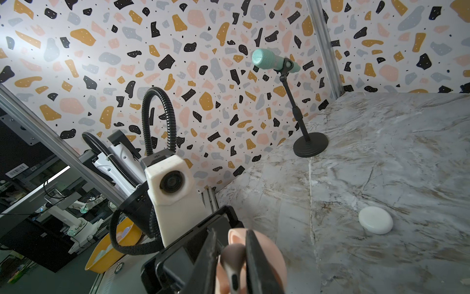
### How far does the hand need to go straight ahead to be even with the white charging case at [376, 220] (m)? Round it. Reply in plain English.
The white charging case at [376, 220] lies ahead of the gripper tips, along the gripper axis, by 0.15 m.

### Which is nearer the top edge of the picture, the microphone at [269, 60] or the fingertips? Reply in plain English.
The microphone at [269, 60] is nearer the top of the picture than the fingertips.

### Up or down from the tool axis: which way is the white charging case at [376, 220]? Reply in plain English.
In the gripper's own frame, the vertical direction toward the white charging case at [376, 220] is down.

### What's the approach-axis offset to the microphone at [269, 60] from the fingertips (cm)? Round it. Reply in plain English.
To be level with the microphone at [269, 60], the gripper must still advance 41 cm.

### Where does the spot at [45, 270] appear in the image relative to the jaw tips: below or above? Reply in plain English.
In the image, the spot at [45, 270] is below the jaw tips.

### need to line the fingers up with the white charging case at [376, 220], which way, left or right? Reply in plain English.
From the hand's current position, the white charging case at [376, 220] is to the right.

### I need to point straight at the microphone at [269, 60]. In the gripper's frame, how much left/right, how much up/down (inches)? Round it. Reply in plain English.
To line the gripper up with the microphone at [269, 60] in its own frame, it should move 4 in right and 3 in up.

